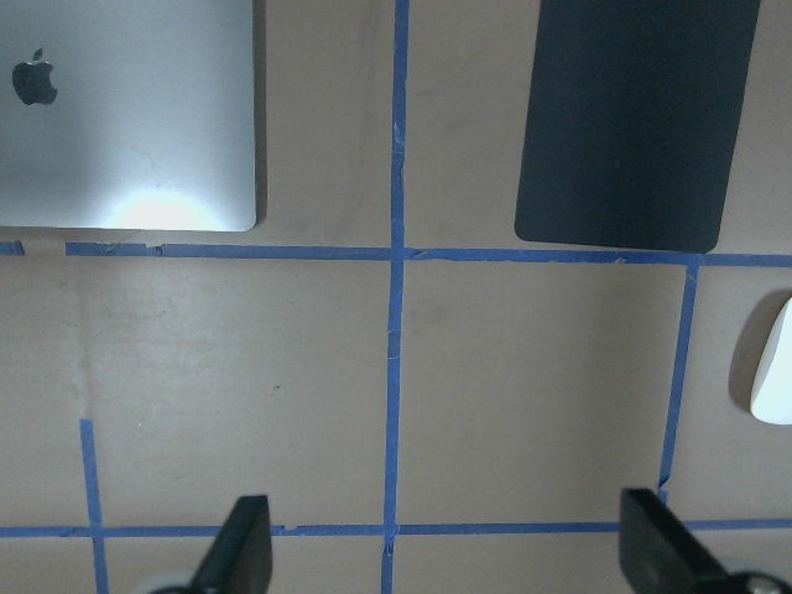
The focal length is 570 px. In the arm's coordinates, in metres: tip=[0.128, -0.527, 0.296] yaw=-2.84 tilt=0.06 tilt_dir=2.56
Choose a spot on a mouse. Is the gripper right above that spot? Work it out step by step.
Mouse: pixel (771, 395)
Going straight down, the gripper lands at: (399, 316)
Offset right in the image ≈ 0.306 m
Offset up in the image ≈ -0.070 m
Image right, in the arm's axes = (cos(yaw), sin(yaw)) = (cos(-2.84), sin(-2.84)) = (-0.955, -0.297)
Image up, in the arm's axes = (-sin(yaw), cos(yaw)) = (0.297, -0.955)
Move = offset right × image right + offset up × image up = 0.306 × (-0.955, -0.297) + (-0.070) × (0.297, -0.955) = (-0.313, -0.024) m
New position = tip + move = (0.128, -0.527) + (-0.313, -0.024) = (-0.185, -0.551) m
Length of the move = √((-0.313)² + (-0.024)²) = 0.314 m
Lined up (within 0.02 m)? 0.314 ≥ 0.02, so no
